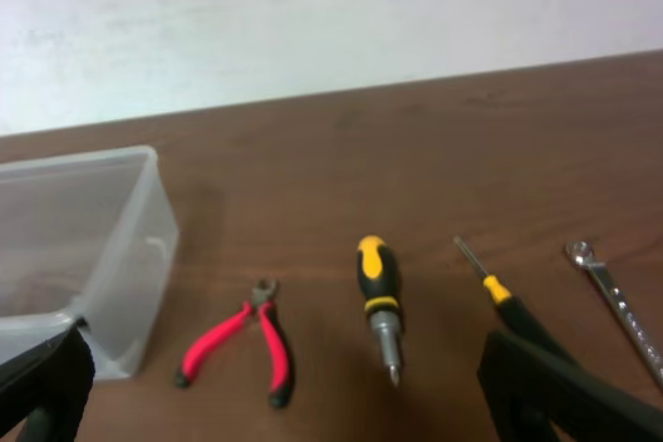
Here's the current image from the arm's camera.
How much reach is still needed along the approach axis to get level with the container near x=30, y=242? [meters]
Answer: 0.314
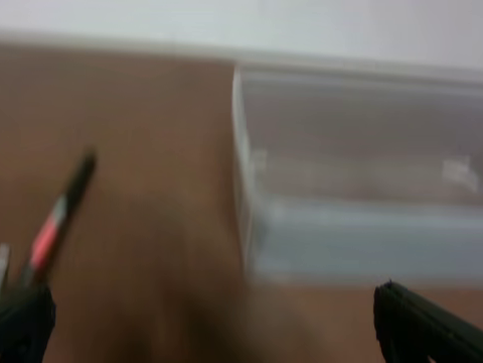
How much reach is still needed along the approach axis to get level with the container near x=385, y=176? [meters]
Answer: 0.261
